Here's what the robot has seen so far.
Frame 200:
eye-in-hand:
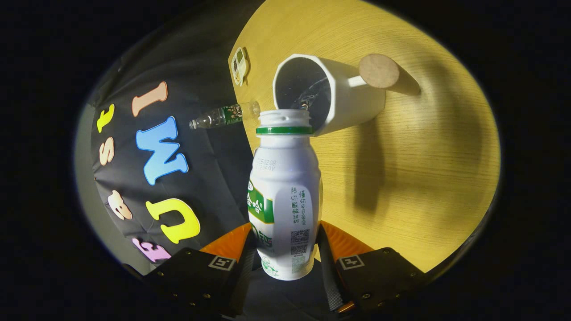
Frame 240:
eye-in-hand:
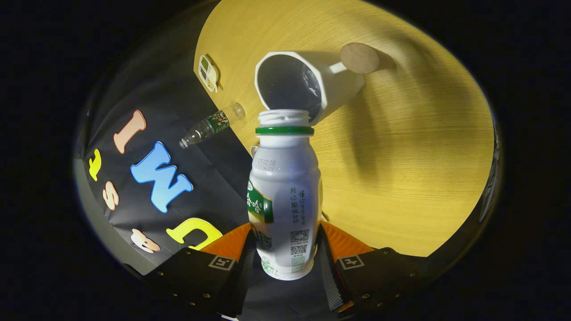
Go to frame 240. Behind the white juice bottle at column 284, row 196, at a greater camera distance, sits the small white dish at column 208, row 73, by 256 mm.
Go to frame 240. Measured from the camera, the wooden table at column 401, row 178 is 178 mm away.
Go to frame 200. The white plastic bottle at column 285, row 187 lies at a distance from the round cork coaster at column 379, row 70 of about 87 mm.
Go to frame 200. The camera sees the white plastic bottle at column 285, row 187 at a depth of 84 mm.
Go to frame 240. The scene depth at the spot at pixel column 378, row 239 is 366 mm.
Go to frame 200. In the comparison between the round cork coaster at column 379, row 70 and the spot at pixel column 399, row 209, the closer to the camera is the round cork coaster at column 379, row 70.
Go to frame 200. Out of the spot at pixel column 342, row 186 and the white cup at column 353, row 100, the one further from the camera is the spot at pixel column 342, row 186.
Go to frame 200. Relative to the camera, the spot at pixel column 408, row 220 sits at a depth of 138 mm.
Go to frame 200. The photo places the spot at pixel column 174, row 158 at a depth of 577 mm.
